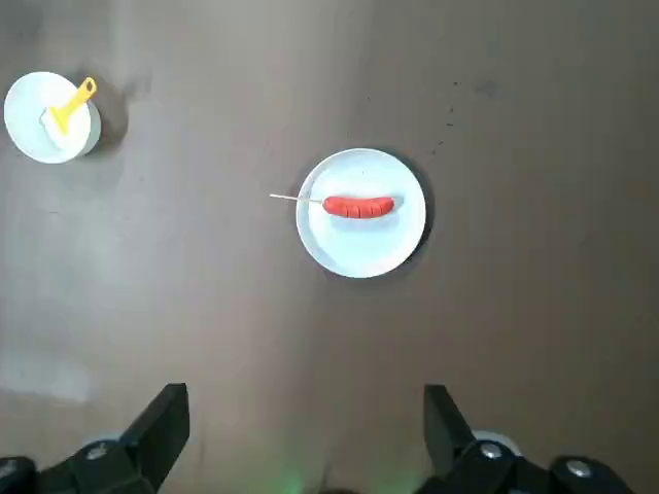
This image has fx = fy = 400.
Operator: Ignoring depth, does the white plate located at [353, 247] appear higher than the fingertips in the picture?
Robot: yes
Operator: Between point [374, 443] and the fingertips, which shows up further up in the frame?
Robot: the fingertips
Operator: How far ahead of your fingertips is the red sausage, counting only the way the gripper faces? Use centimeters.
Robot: 40.8
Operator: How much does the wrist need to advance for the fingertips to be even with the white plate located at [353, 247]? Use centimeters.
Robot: 43.9
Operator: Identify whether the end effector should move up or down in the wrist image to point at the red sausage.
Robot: up
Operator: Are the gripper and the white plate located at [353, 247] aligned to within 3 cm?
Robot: no
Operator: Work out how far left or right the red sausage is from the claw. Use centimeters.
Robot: 2.0 right
